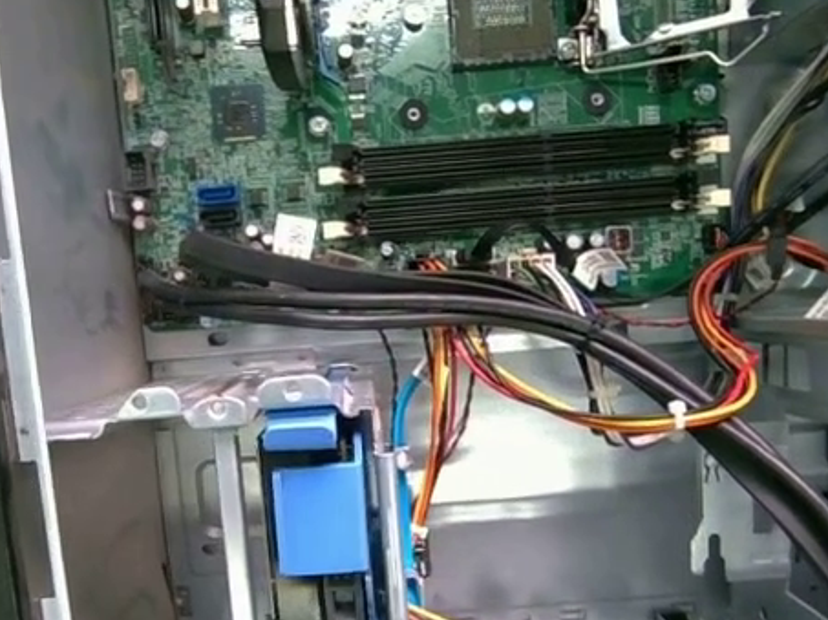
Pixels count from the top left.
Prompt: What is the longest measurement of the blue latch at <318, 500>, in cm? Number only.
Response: 4.0

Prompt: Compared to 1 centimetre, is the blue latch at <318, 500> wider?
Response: yes

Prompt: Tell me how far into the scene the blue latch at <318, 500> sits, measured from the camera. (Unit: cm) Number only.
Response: 17.0

